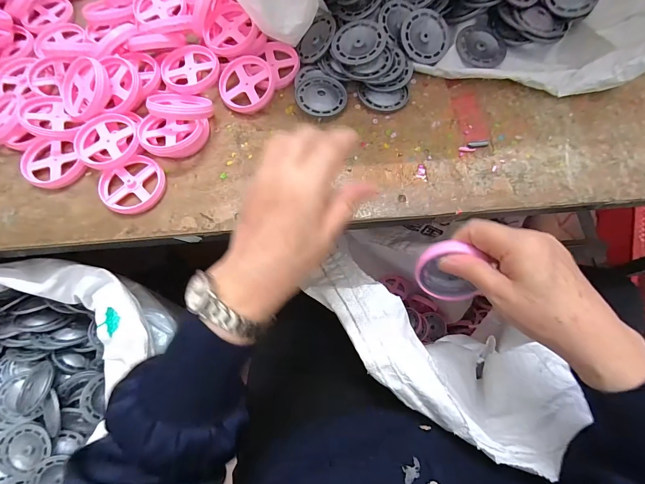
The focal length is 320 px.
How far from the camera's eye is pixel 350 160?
13.31 inches

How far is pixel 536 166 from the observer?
329 mm

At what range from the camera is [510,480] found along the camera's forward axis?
269mm

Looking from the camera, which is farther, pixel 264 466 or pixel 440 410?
pixel 264 466

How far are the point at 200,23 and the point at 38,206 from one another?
263mm

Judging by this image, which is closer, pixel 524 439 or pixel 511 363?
pixel 524 439

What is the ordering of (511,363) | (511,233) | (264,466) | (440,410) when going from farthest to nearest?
(511,363) → (264,466) → (440,410) → (511,233)

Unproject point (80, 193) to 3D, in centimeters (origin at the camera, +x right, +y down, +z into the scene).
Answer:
(-25.8, -5.2, 33.9)

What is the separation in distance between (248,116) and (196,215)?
13.1cm

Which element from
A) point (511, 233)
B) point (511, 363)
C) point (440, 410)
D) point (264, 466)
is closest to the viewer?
point (511, 233)

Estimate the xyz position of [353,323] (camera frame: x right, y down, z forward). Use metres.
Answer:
(0.034, 0.092, 0.356)

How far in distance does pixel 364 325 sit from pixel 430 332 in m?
0.407

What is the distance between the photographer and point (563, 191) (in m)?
0.317

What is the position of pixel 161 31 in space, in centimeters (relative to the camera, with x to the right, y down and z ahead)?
(-17.7, -23.2, 34.9)

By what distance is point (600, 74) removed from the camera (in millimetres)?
333

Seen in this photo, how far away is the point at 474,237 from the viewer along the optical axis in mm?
261

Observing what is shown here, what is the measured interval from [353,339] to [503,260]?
172 millimetres

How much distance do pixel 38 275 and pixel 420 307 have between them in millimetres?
664

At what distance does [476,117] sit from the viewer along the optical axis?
355 millimetres

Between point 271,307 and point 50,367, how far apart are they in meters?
0.352

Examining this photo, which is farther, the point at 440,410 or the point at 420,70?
the point at 420,70

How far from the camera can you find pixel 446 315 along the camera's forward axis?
0.713 metres

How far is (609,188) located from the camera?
31.7 centimetres
